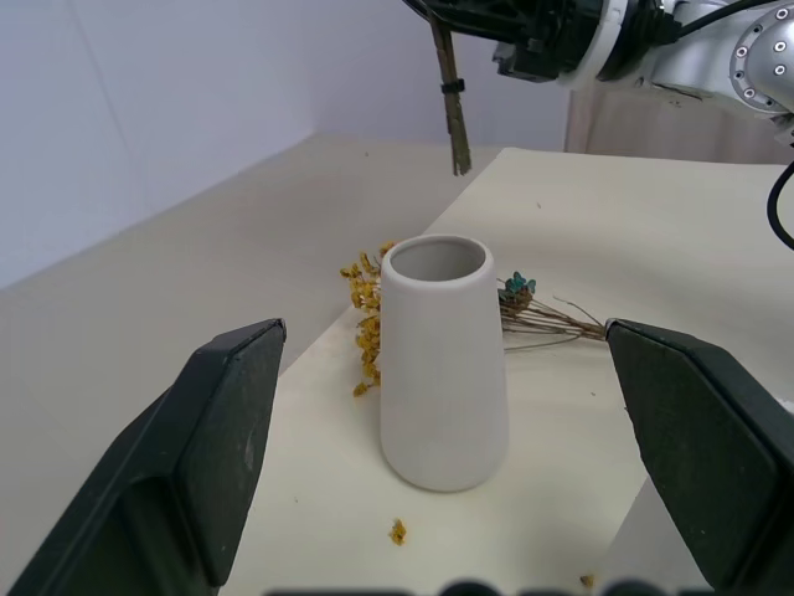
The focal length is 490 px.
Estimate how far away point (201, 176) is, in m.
0.733
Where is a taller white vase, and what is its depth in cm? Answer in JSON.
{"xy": [442, 350], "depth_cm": 23.5}
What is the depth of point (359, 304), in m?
0.370
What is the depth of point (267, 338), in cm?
9.1
